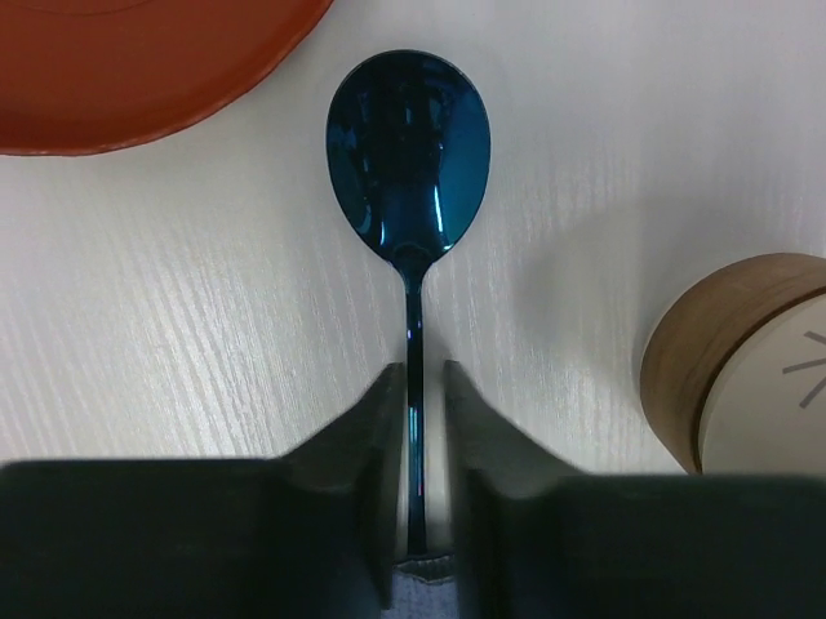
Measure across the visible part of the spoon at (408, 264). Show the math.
Real size ≈ 14.3 cm
Opposite edges: (408, 50), (408, 553)
Apparent size = 553 - 50 = 503 px
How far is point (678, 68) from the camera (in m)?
0.12
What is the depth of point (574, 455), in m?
0.15
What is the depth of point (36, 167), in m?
0.13
